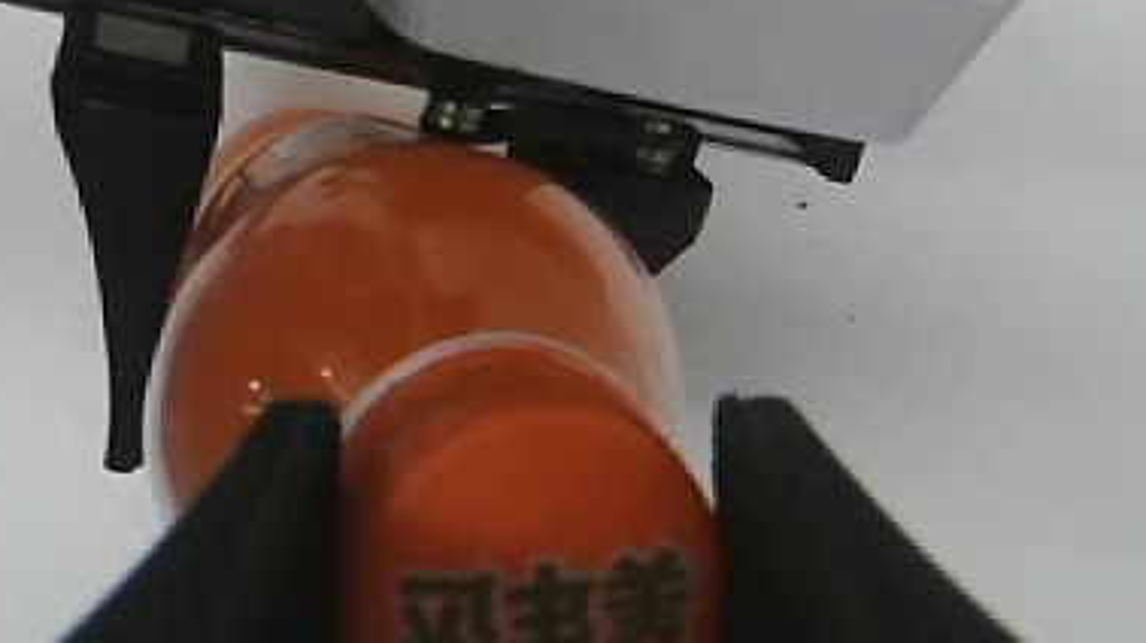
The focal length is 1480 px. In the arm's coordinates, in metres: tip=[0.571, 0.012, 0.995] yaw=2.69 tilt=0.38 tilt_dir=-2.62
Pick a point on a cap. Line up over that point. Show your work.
Cap: at (532, 602)
Spot straight below the gripper: (532, 514)
Error right in the picture: about -0.004 m
Error up in the picture: about -0.002 m
Picture right, in the arm's axes = (cos(yaw), sin(yaw)) = (cos(2.69), sin(2.69)) = (-0.900, 0.436)
Picture up, in the arm's axes = (-sin(yaw), cos(yaw)) = (-0.436, -0.900)
Move = error right * picture right + error up * picture up = -0.004 * (-0.900, 0.436) + (-0.002) * (-0.436, -0.900) = (0.004, 0.000) m
New position = tip + move = (0.571, 0.012) + (0.004, 0.000) = (0.575, 0.012) m
Length of the move = sqrt(0.004^2 + 0.000^2) = 0.004 m
Lined up before the move (within 0.02 m)? 0.004 < 0.02, so yes
